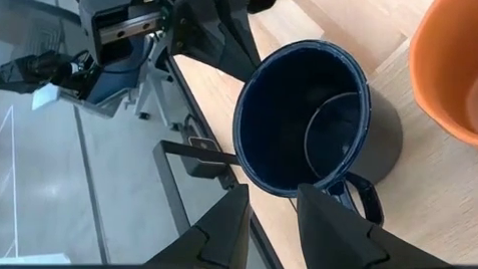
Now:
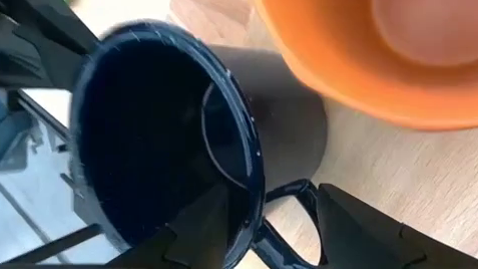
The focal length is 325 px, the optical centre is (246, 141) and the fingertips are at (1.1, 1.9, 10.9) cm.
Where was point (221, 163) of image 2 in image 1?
[308, 147]
